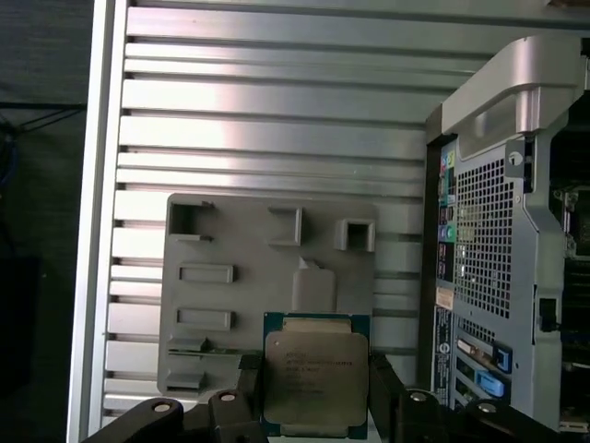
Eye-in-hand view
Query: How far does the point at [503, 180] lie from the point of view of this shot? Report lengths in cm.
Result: 26.0 centimeters.
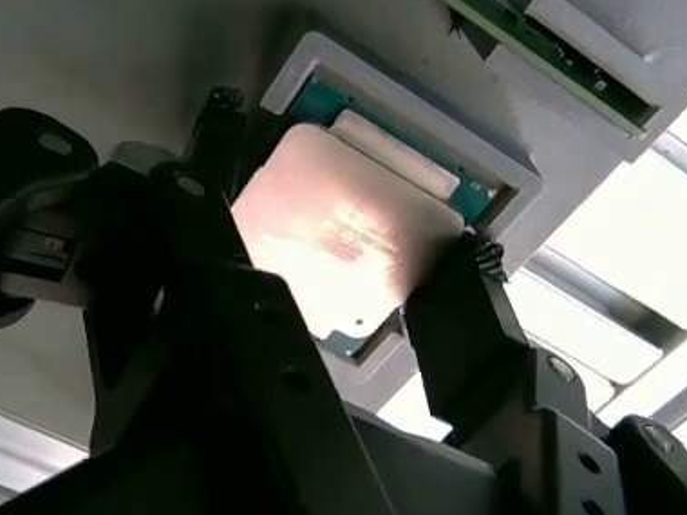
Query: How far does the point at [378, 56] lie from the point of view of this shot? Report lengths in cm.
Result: 14.3 centimeters.
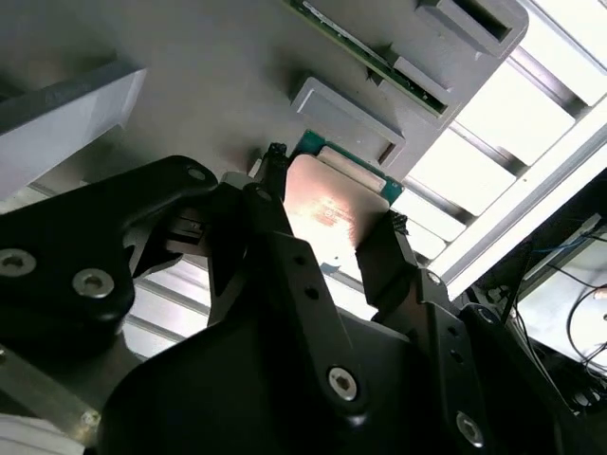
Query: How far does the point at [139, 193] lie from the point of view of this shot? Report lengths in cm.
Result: 8.9 centimeters.
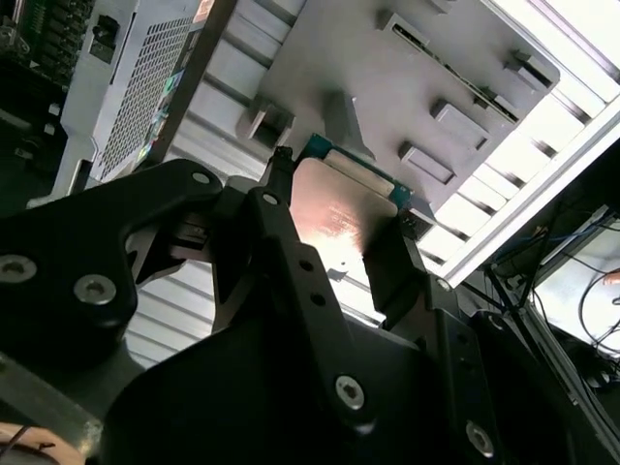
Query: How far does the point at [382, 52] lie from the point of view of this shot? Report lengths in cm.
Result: 32.4 centimeters.
